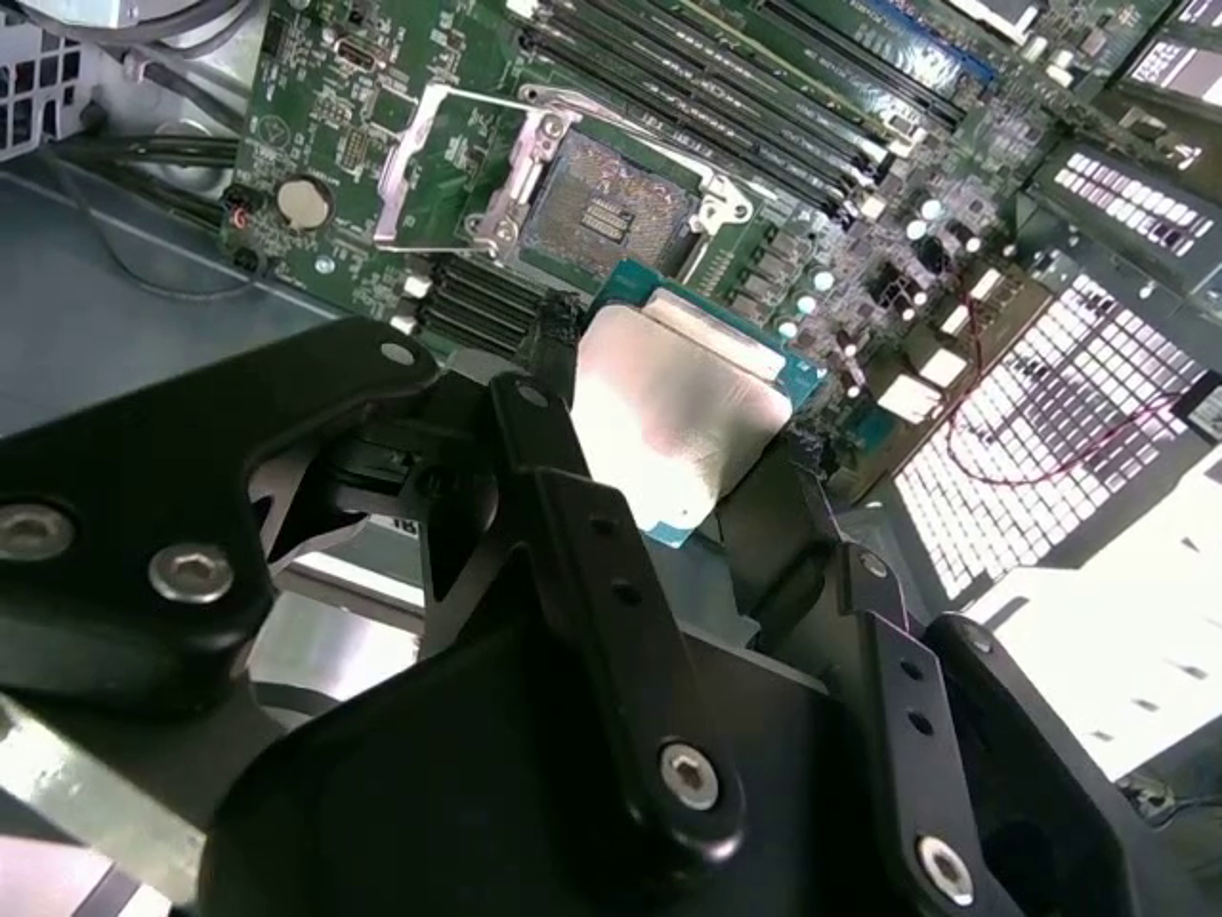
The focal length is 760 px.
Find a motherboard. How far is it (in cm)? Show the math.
Location: (816, 163)
Opposite edges: (228, 222), (1011, 222)
Size in the image = 1011 - 228 = 783 px
Physical size ≈ 31.9 cm
Distance = focal length * physical size / size in the image = 760 * 31.9 / 783 = 31.0 cm
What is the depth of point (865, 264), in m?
0.321
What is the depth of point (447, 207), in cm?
31.1
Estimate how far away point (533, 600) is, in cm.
8.3
